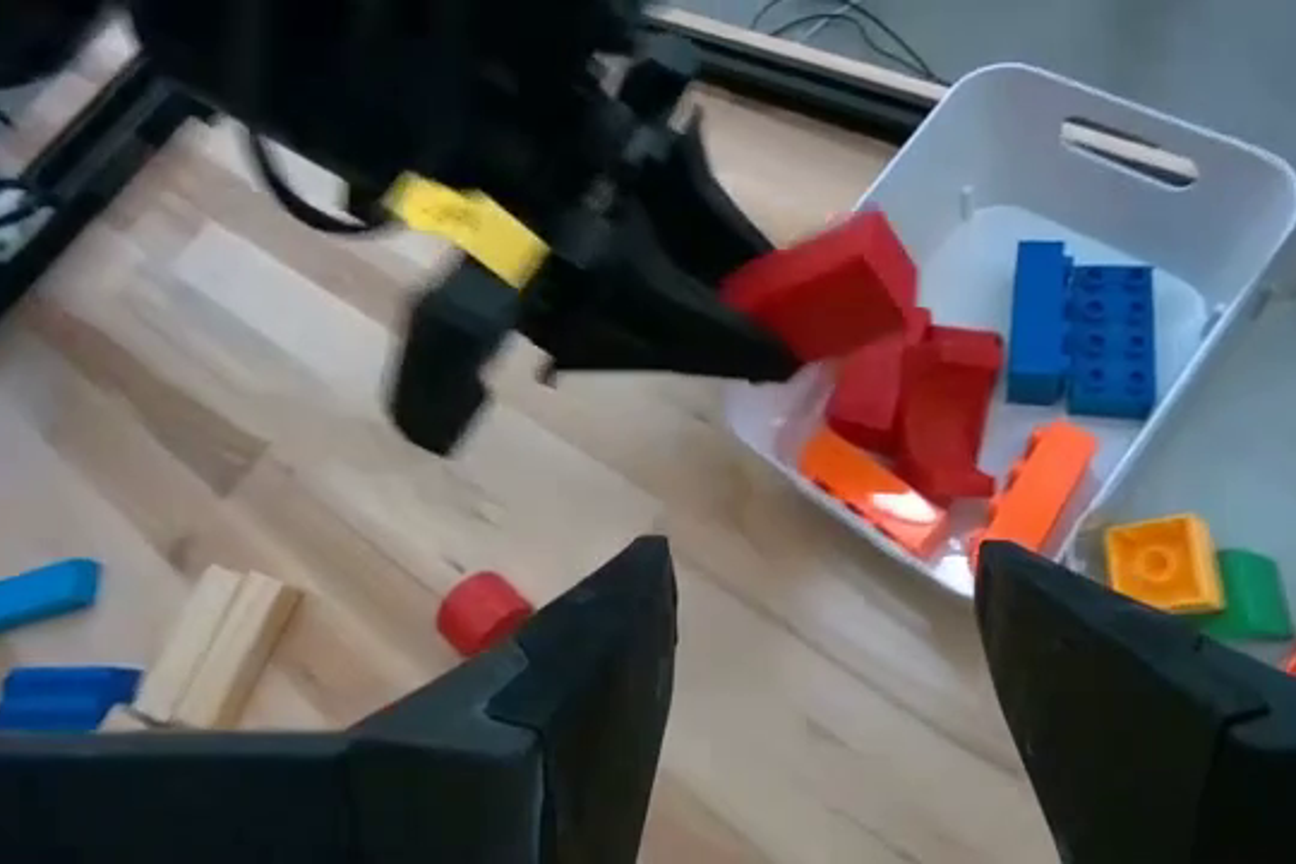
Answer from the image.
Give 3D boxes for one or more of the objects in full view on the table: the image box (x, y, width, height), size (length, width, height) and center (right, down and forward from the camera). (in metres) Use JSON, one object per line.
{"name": "blue block", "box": [1006, 240, 64, 166], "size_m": [0.065, 0.023, 0.038], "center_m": [0.168, -0.044, 0.318]}

